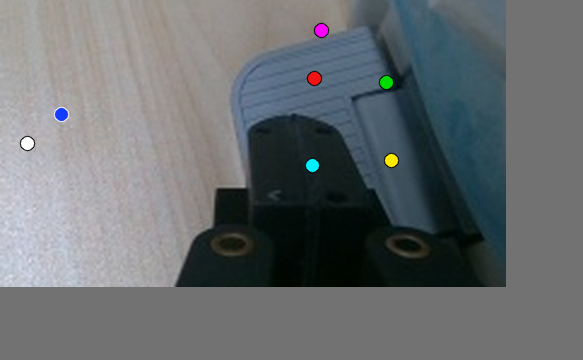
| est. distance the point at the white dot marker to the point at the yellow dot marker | 83 mm |
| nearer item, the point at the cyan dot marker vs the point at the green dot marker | The point at the cyan dot marker |
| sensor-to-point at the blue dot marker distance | 126 mm |
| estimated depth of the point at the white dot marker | 123 mm |
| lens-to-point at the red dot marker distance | 105 mm |
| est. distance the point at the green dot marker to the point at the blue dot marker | 76 mm |
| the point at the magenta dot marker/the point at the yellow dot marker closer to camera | The point at the yellow dot marker |
